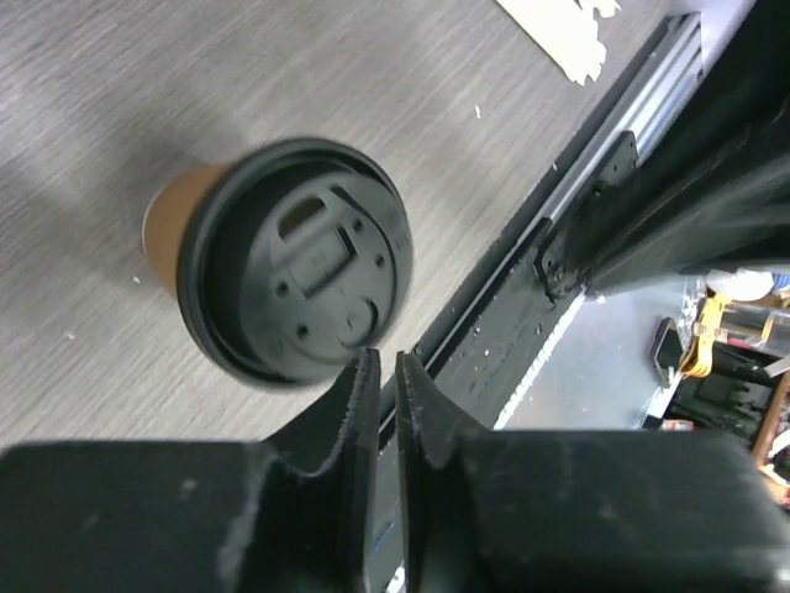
[request] Please tell me the depth of the black lid as seen from the camera.
[reply] ~15.0 centimeters
[request] Does a 16 centimeters opening suffice to grasp the black lid across its width? True or false?
[reply] true
